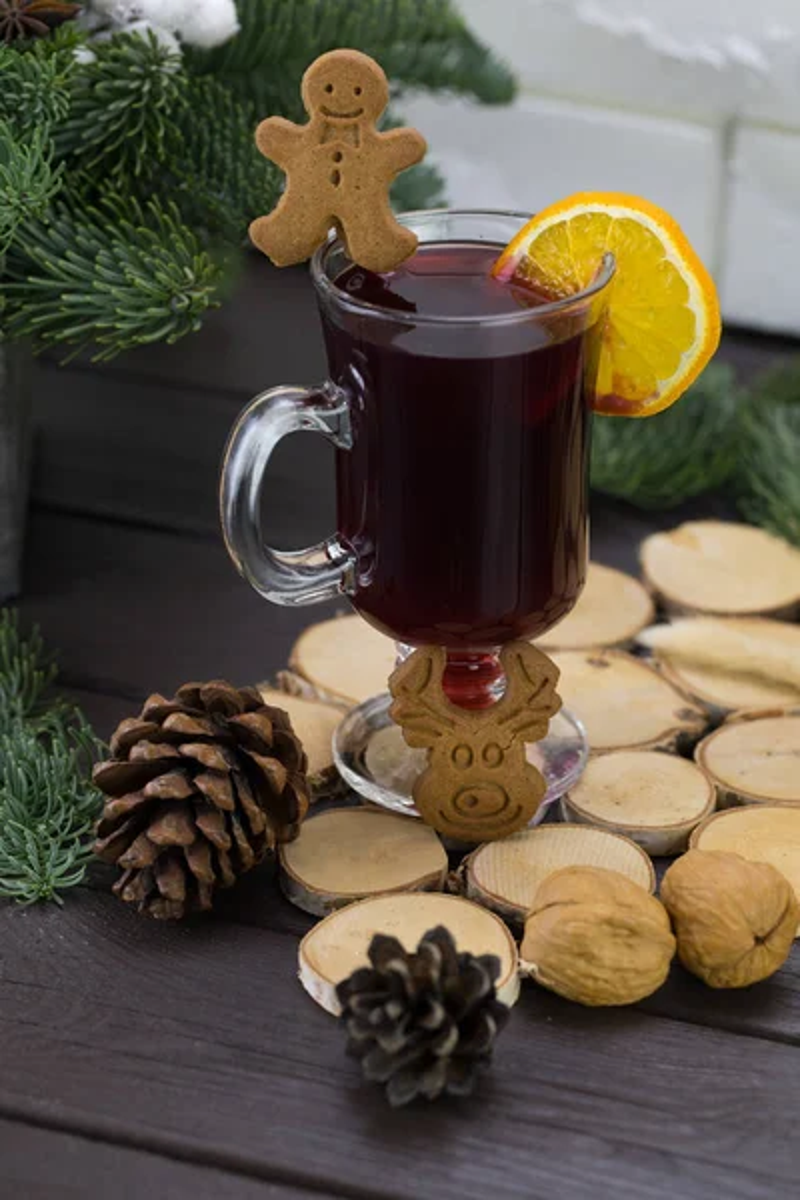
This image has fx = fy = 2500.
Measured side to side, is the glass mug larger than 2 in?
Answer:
Yes.
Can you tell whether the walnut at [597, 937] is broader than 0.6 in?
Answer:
Yes.
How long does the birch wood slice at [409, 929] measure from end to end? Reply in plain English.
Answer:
In real life, the birch wood slice at [409, 929] is about 1.9 in long.
